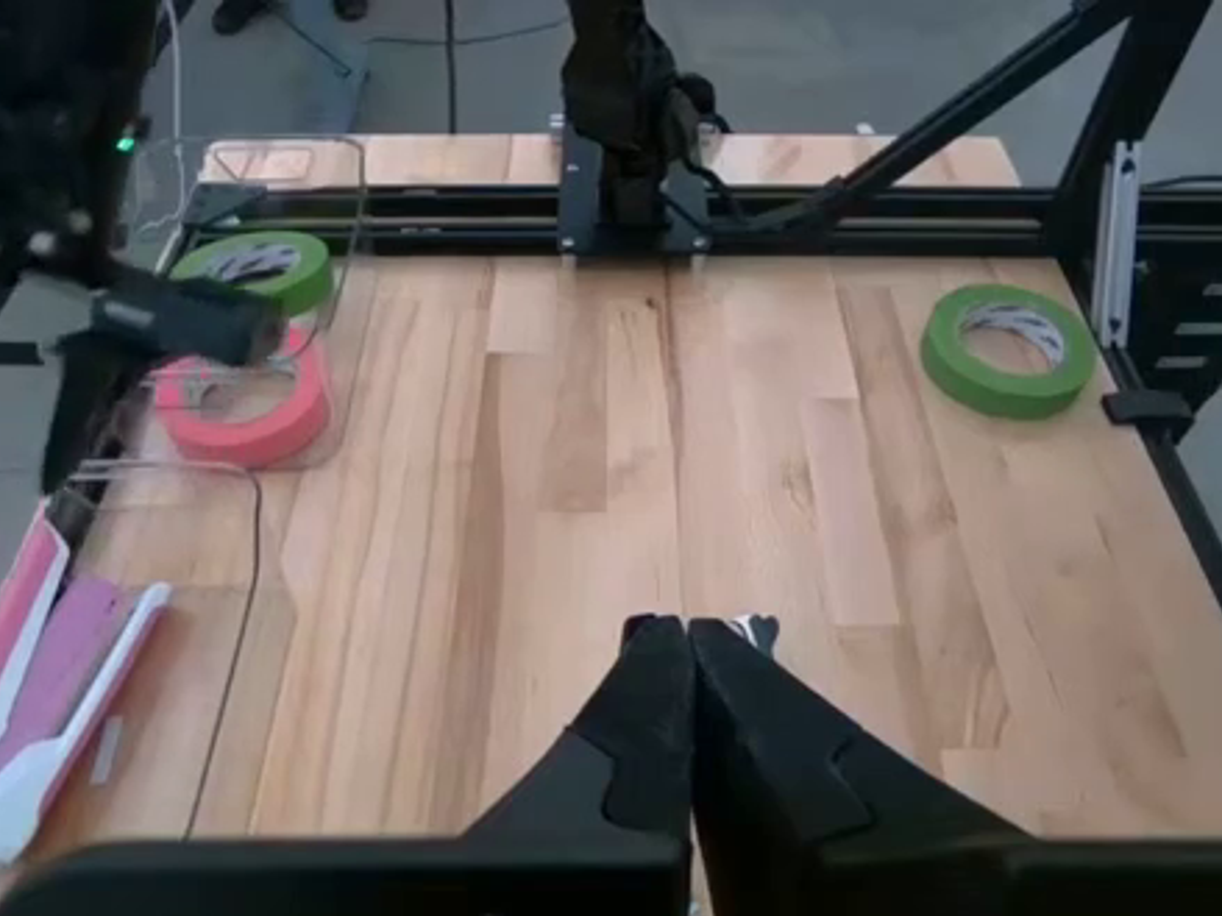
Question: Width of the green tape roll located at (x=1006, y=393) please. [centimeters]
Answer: 11.8

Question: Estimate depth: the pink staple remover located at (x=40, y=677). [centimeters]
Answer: 47.4

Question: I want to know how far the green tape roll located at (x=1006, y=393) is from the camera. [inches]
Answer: 25.2

